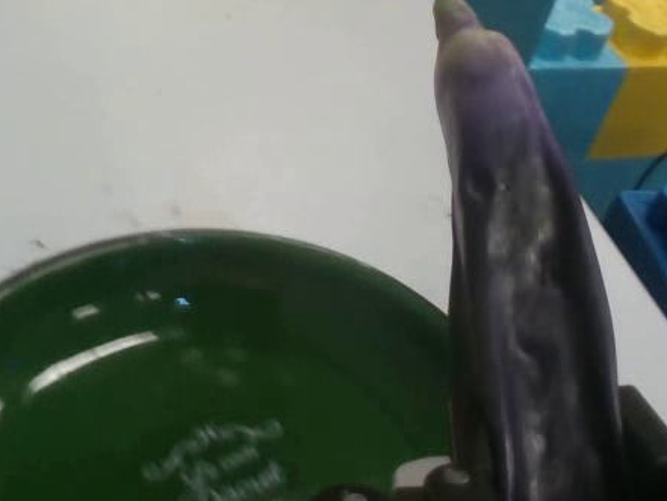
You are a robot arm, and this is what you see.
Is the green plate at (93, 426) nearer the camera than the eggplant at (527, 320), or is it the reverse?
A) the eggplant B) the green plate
A)
